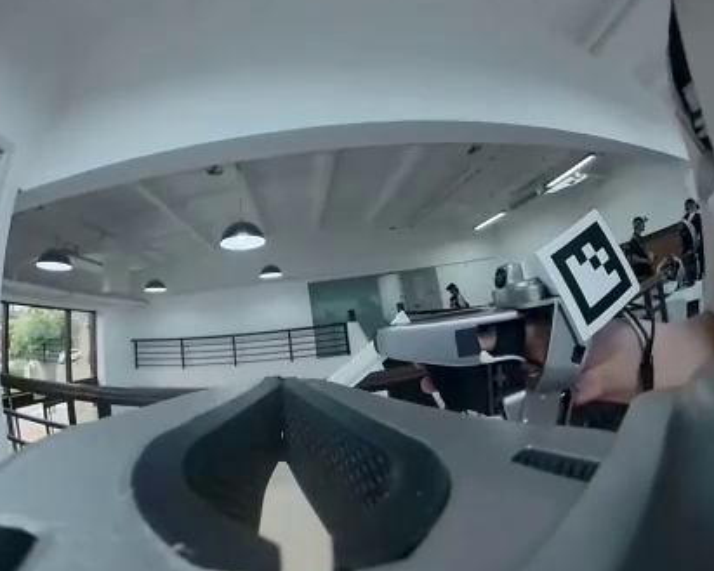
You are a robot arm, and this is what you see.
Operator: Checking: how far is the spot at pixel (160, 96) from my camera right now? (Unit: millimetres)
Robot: About 965mm from the camera.
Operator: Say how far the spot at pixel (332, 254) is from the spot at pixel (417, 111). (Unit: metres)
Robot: Around 5.733m, point to point.
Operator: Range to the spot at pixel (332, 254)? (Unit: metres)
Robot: 6.911m or so.
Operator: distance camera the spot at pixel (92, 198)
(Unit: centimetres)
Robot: I'd say 248.3cm.
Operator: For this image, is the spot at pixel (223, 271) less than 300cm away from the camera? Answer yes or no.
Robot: no
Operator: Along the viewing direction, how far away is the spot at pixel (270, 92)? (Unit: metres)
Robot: Its depth is about 1.099m.
